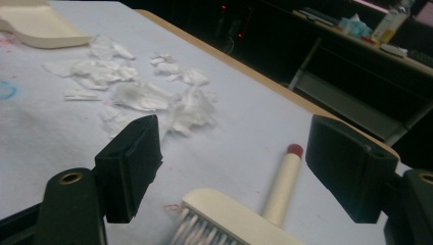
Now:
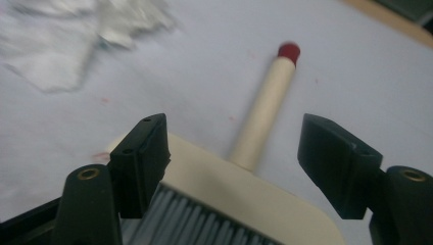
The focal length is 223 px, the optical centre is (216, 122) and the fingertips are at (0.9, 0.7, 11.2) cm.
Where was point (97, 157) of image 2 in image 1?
[166, 207]
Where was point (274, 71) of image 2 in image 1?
[287, 162]
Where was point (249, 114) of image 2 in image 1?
[272, 190]
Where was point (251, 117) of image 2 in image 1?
[274, 191]
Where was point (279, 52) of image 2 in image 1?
[288, 150]
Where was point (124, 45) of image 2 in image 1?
[184, 134]
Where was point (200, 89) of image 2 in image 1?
[235, 169]
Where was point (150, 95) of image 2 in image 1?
[201, 169]
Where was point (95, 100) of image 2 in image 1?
[165, 167]
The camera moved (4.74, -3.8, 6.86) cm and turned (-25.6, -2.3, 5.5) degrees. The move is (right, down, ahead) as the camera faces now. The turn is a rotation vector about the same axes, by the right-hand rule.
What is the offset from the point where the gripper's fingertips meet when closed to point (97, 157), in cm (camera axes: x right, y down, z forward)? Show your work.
Same point in image 1: (166, 207)
Lens distortion: small
Without the rotation = (166, 207) rotated by (25.6, 2.3, -5.5) degrees = (182, 107)
Disparity in x = 182 − 97 = 85 px
Pixels from centre = 182 − 216 = -34 px
Depth = (focal length × move right − pixels from centre × move ahead) / disparity = (223 × 4.74 − (-34) × 6.86) / 85 = (1057.02 − (-233.24)) / 85 = 1290.26 / 85 = 15.2 cm
Right of the camera = (x − centre x) × depth / focal length = (97 − 216) × 15.2 / 223 = -8.1 cm
Down from the camera = (y − centre y) × depth / focal length = (157 − 122) × 15.2 / 223 = 2.4 cm
Offset = (right, down, depth) − fingertips = (-8.1, 2.4, 15.2) − (0.9, 0.7, 11.2) = (-9.0, 1.7, 4.0) cm
Would the fingertips close on that exact spot? no
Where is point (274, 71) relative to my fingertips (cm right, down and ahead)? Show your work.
Same point in image 1: (287, 162)
Lens distortion: small
Without the rotation = (287, 162) rotated by (25.6, 2.3, -5.5) degrees = (298, 52)
Disparity in x = 298 − 274 = 24 px
Pixels from centre = 298 − 216 = 82 px
Depth = (focal length × move right − pixels from centre × move ahead) / disparity = (223 × 4.74 − 82 × 6.86) / 24 = (1057.02 − 562.52) / 24 = 494.5 / 24 = 20.6 cm
Right of the camera = (x − centre x) × depth / focal length = (274 − 216) × 20.6 / 223 = 5.4 cm
Down from the camera = (y − centre y) × depth / focal length = (71 − 122) × 20.6 / 223 = -4.7 cm
Offset = (right, down, depth) − fingertips = (5.4, -4.7, 20.6) − (0.9, 0.7, 11.2) = (4.5, -5.4, 9.4) cm
Would the fingertips close on that exact spot? no
